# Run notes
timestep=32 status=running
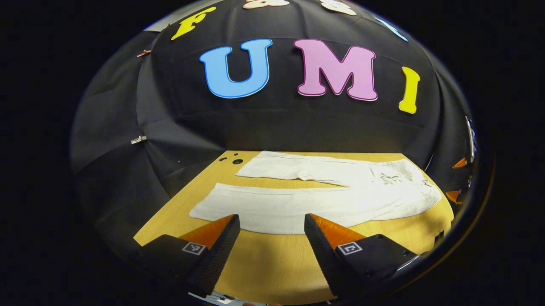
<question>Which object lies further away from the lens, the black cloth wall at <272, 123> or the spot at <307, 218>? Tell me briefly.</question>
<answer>The black cloth wall at <272, 123>, I'd say.</answer>
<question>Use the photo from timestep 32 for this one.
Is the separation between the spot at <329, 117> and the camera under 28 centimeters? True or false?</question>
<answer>False</answer>
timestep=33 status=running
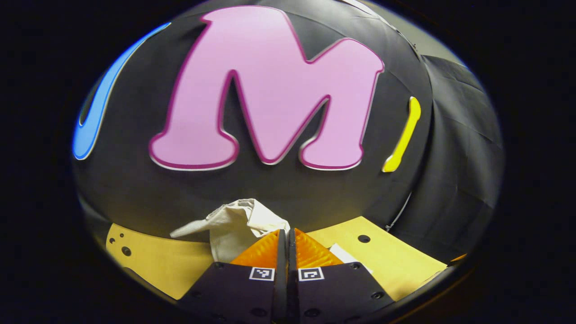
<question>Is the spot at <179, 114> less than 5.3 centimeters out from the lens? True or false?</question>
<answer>False</answer>
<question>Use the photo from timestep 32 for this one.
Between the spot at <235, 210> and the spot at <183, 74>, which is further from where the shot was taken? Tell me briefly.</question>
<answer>I'd go with the spot at <183, 74>.</answer>
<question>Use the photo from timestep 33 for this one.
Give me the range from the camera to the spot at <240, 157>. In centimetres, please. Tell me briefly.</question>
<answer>Somewhere near 18.9 centimeters.</answer>
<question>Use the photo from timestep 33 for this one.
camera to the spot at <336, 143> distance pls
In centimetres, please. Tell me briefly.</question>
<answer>I'd say 23.6 centimeters.</answer>
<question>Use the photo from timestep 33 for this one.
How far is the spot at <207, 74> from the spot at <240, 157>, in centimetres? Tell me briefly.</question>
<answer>Somewhere around 13.2 centimeters.</answer>
